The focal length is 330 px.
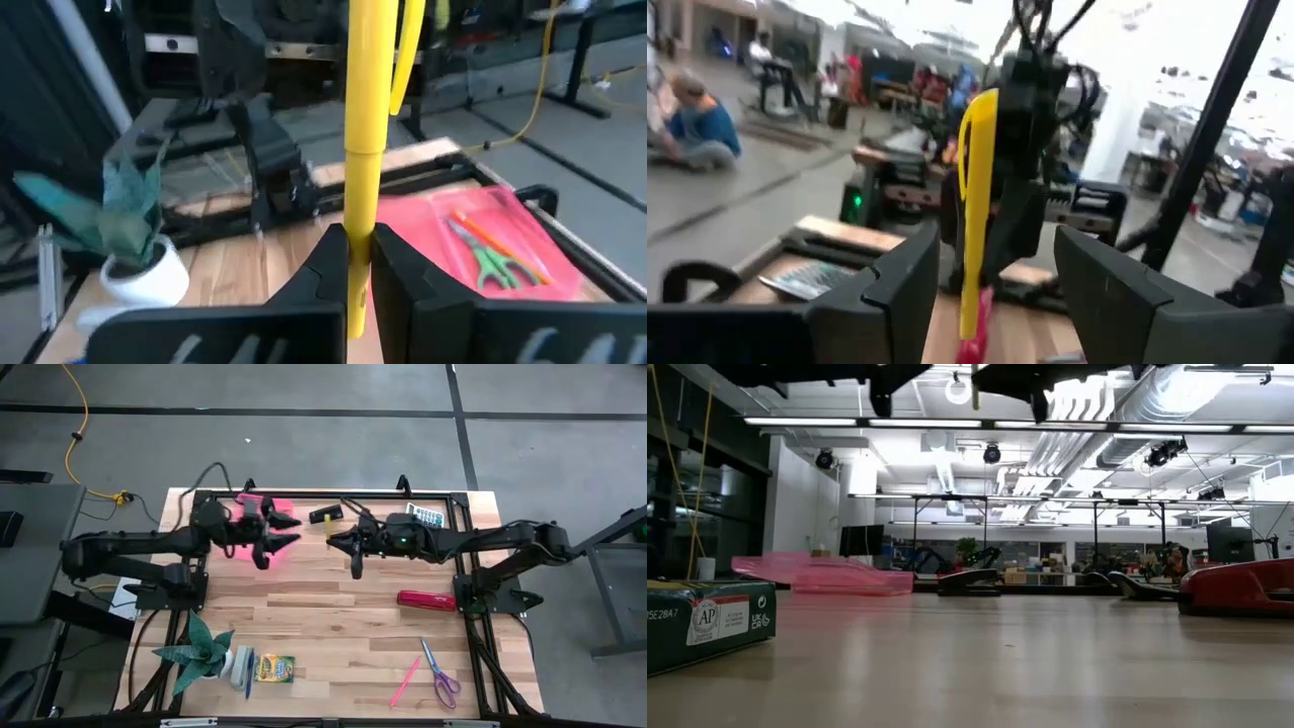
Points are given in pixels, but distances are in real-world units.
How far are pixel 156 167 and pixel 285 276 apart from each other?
0.242m

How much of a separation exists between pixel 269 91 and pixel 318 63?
0.036 metres

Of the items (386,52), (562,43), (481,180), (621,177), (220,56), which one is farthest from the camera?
(562,43)

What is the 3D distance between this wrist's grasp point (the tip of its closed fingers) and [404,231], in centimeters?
45.5

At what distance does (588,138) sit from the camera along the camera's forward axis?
7.691ft

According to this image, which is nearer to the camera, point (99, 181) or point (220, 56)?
point (220, 56)

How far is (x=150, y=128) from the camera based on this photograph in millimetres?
913

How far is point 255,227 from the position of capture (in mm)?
582

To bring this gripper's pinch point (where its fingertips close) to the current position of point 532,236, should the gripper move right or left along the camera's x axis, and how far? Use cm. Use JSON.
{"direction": "right", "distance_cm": 28.0}

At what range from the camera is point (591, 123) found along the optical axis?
8.282 ft

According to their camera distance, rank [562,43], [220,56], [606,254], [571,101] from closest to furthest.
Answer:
[220,56] → [606,254] → [571,101] → [562,43]

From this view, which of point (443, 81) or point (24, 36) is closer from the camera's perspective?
point (24, 36)

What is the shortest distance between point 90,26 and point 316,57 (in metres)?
3.673

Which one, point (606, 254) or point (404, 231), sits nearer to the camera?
point (404, 231)

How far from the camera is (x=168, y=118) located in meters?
0.980

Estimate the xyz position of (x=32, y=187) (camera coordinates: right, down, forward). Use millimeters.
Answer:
(-376, 7, 409)

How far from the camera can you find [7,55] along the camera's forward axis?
6.929 feet

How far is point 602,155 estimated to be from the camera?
84.53 inches

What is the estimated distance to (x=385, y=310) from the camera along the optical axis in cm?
8.7

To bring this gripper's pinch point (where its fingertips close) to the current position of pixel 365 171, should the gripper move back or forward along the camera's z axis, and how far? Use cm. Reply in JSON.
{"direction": "back", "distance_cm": 1.8}

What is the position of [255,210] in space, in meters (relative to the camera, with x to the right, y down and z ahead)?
(-0.134, 0.052, 0.601)

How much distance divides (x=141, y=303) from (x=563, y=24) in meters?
2.845

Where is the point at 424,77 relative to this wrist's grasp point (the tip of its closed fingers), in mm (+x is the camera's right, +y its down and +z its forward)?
(43, -77, 74)

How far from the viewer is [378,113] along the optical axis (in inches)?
3.30

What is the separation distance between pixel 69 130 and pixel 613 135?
4.014 meters

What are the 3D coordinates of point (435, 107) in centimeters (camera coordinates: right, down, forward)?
(106.4, -74.4, 326.9)

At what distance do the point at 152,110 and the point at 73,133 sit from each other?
1.910 metres
